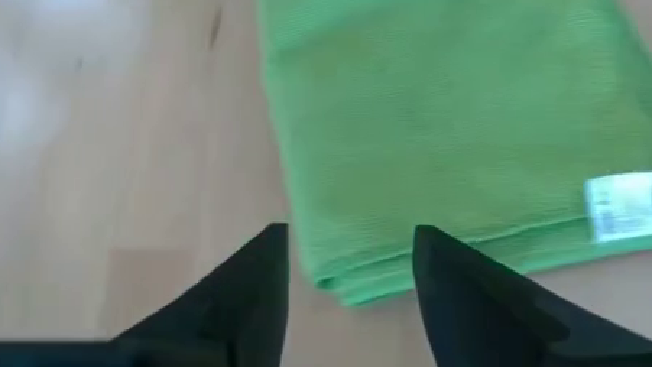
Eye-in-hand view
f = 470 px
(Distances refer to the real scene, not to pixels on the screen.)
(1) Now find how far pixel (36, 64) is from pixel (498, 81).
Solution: 0.273 metres.
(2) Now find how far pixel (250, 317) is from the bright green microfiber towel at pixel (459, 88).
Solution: 0.166 metres.
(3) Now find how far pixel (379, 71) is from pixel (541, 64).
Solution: 0.070 metres.
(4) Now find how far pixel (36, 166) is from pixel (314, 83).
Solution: 0.169 metres.
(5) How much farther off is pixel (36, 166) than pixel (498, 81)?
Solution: 0.058 metres.
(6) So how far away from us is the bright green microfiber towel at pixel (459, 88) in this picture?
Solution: 0.208 metres.
